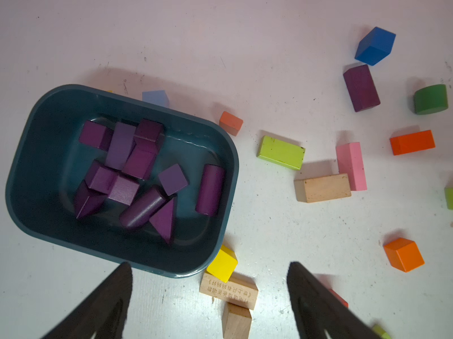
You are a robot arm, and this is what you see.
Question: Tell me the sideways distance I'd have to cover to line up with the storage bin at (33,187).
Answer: 21.2 cm left

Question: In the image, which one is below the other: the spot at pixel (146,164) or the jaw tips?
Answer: the jaw tips

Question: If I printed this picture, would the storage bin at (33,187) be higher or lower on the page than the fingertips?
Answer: higher

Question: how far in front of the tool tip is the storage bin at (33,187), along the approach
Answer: 13.2 cm

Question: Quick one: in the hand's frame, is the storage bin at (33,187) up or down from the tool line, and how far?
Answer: 3.7 cm down

